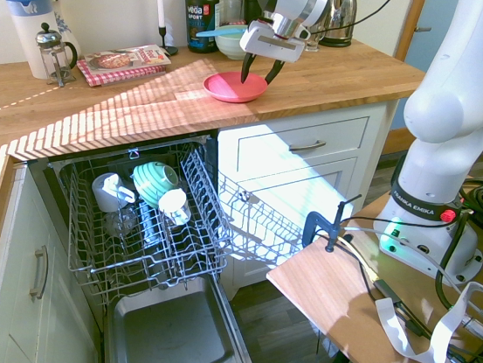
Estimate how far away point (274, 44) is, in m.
0.97
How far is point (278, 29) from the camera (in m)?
0.92
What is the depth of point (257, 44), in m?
0.94
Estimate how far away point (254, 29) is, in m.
0.91
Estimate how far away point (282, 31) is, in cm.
92.3
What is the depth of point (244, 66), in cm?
100.8
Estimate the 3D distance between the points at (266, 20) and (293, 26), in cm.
7.2
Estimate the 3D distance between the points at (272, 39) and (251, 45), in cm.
6.3
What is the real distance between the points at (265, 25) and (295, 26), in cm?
8.1
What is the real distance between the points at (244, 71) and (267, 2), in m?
0.24
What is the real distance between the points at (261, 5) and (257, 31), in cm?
10.6
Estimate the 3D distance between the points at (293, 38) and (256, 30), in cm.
12.2
